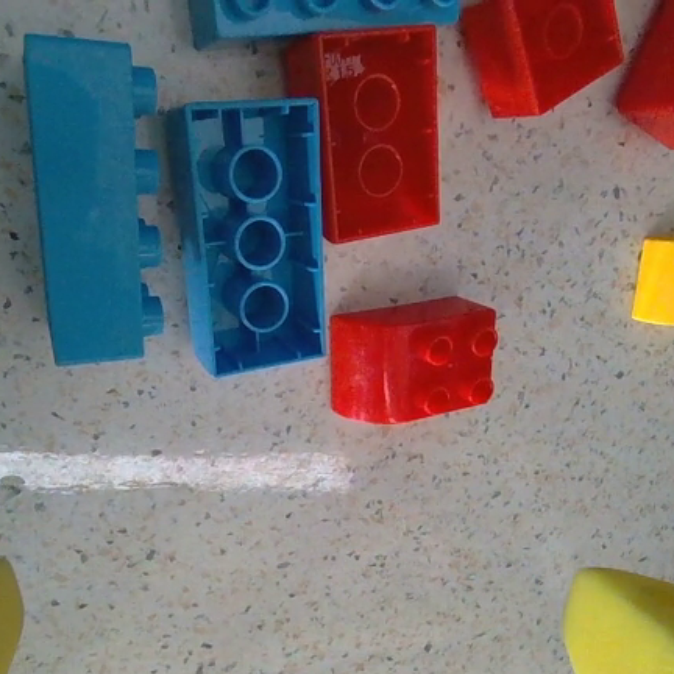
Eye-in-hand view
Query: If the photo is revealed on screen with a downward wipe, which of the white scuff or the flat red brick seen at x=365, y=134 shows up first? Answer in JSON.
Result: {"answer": "the flat red brick"}
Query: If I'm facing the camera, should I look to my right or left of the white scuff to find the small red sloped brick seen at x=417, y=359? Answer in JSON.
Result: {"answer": "left"}
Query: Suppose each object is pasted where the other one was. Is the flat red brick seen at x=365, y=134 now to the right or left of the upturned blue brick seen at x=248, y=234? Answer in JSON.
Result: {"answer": "left"}
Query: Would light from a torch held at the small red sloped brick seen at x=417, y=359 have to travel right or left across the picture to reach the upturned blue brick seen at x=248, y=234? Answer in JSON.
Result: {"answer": "left"}
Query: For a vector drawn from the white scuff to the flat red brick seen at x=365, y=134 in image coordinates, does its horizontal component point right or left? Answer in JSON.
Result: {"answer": "right"}
